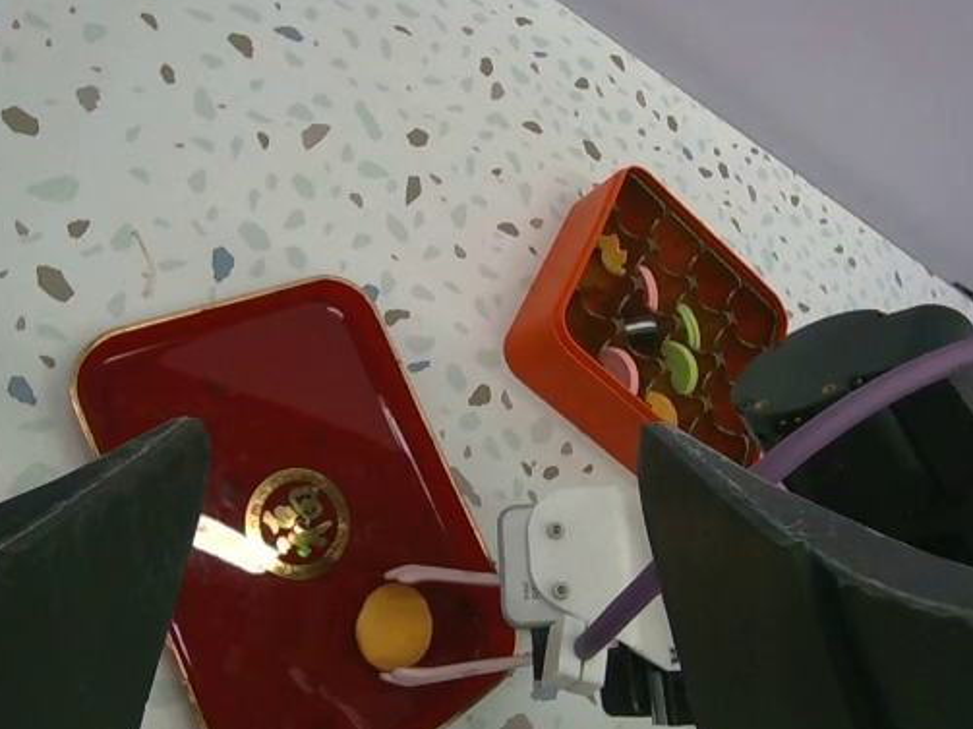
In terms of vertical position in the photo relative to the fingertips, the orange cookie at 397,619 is further down.
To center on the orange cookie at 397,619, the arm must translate left.
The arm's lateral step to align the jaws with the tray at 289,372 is 3.4 in to the left.
